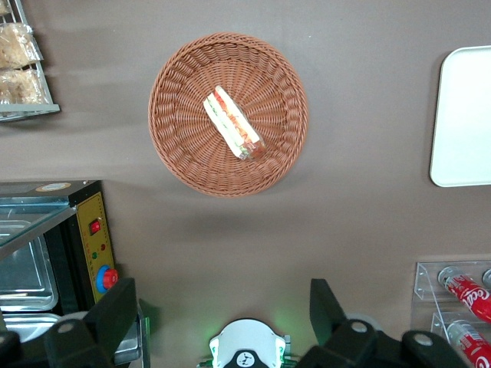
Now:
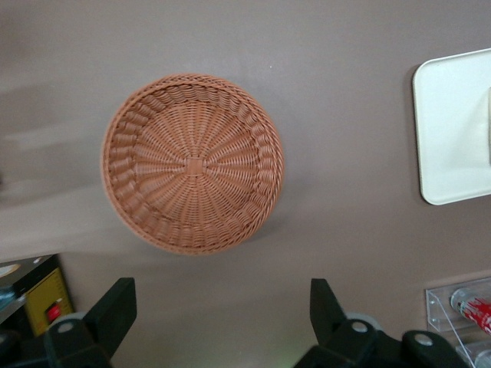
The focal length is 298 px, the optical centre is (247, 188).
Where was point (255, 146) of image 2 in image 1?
[285, 108]
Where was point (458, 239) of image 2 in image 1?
[456, 221]
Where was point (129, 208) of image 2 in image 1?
[167, 148]
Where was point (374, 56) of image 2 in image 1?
[409, 37]
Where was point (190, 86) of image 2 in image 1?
[235, 45]
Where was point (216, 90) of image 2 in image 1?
[257, 52]
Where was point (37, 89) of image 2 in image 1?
[101, 31]
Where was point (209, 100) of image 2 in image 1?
[250, 61]
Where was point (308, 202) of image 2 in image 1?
[324, 166]
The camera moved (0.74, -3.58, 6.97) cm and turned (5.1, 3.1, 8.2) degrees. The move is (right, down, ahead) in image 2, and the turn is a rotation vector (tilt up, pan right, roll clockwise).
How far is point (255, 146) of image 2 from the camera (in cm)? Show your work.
Match in image 1: (285, 108)
Lens distortion: small
With the camera's turn undone = (285, 108) rotated by (-5.1, -3.1, -8.2) degrees = (259, 133)
Disparity in y = 133 - 146 = -13 px
Pixels from centre = 133 - 188 = -55 px
Depth = (focal length * move down - pixels from centre * move ahead) / disparity = (298 * (-3.58) - (-55) * 6.97) / (-13) = (-1066.84 - (-383.35)) / (-13) = -683.49 / (-13) = 52.6 cm
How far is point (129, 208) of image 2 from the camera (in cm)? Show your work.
Match in image 1: (167, 148)
Lens distortion: small
With the camera's turn undone = (167, 148) rotated by (-5.1, -3.1, -8.2) degrees = (147, 187)
Disparity in y = 187 - 208 = -21 px
Pixels from centre = 187 - 188 = -1 px
Depth = (focal length * move down - pixels from centre * move ahead) / disparity = (298 * (-3.58) - (-1) * 6.97) / (-21) = (-1066.84 - (-6.97)) / (-21) = -1059.87 / (-21) = 50.5 cm
